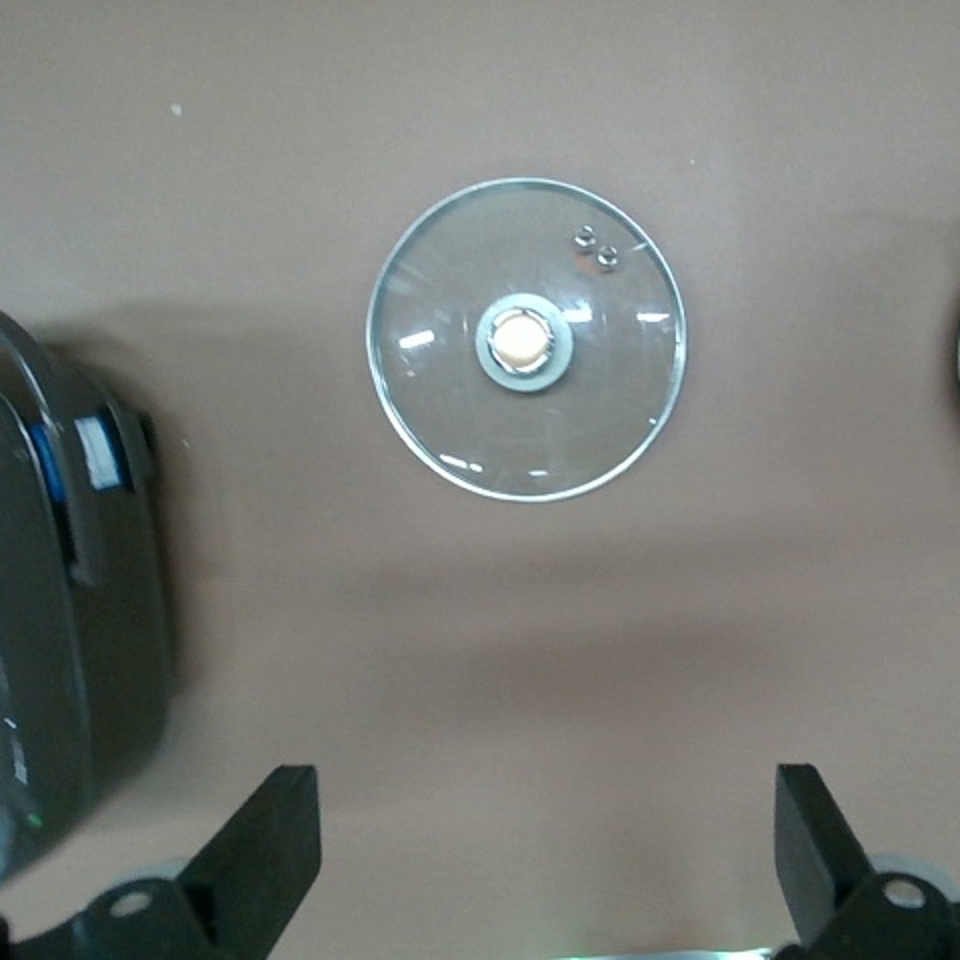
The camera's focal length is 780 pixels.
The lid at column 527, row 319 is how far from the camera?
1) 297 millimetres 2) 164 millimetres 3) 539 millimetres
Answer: 3
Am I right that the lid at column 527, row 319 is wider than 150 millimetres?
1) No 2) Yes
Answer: 2
